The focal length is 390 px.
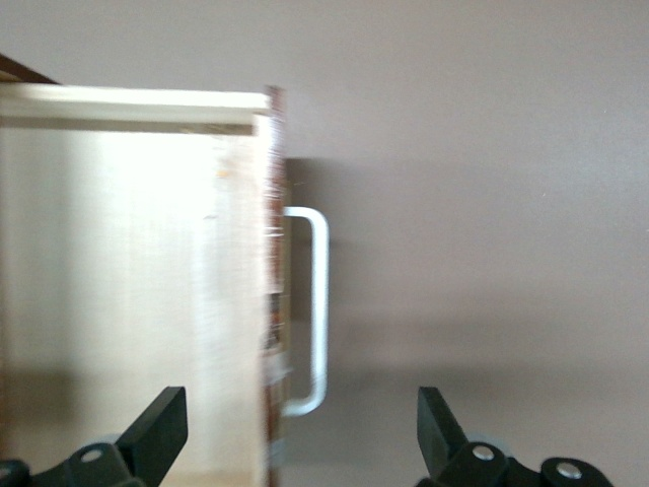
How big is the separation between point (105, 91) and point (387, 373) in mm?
387

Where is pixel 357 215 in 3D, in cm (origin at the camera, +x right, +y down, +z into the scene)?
(3.4, -3.6, 44.4)

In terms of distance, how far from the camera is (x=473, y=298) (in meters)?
0.452

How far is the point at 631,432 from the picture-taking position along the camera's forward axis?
0.464 meters

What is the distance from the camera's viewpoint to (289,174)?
0.440 m

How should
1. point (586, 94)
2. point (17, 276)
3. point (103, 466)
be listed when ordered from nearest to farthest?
point (103, 466), point (17, 276), point (586, 94)

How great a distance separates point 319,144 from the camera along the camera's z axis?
439mm

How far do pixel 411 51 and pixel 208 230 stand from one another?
0.979 ft

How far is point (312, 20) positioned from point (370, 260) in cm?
27.2

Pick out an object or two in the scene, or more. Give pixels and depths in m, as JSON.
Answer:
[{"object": "handle", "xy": [316, 304], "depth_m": 0.450}]

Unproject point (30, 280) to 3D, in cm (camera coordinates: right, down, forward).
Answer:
(-22.1, 2.4, 29.0)

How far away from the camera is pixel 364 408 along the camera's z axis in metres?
0.460

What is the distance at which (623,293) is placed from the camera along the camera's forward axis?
17.80 inches

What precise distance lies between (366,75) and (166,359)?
354 millimetres

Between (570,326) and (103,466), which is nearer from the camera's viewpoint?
(103,466)

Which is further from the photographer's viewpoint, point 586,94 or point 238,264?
point 586,94

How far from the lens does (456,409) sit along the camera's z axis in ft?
1.512

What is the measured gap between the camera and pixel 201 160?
0.328 m
